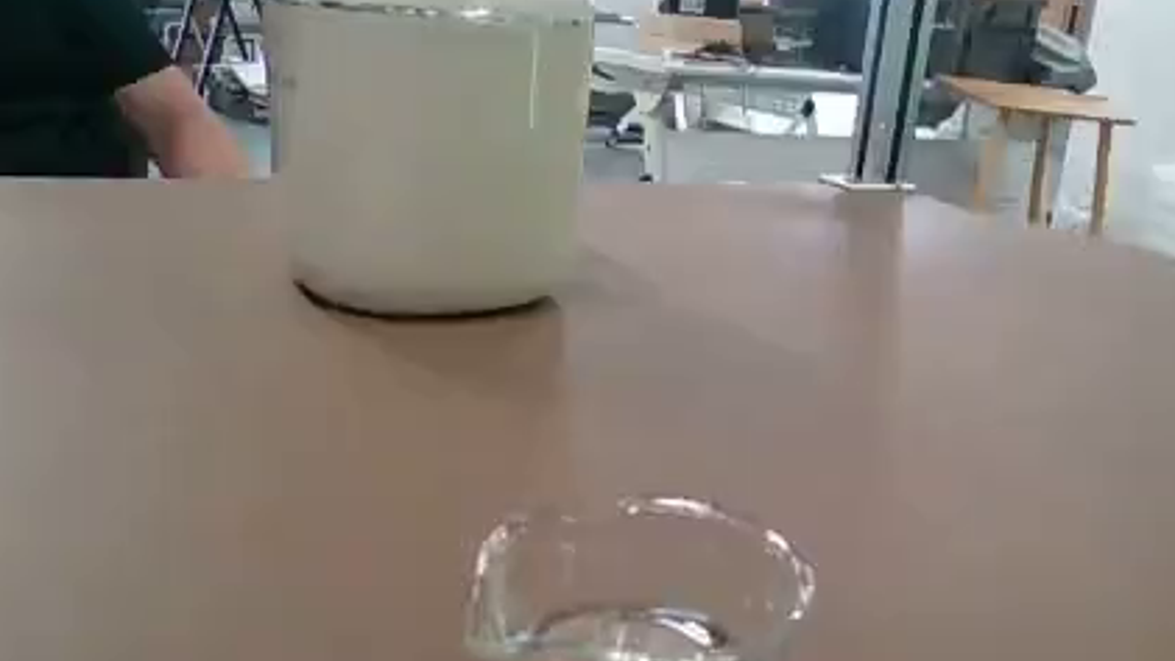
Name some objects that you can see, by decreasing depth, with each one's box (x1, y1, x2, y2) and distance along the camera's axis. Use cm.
- cardboard box: [639, 8, 776, 53], 265.9 cm
- small wooden table: [941, 75, 1136, 237], 260.7 cm
- white desk: [594, 47, 862, 181], 243.9 cm

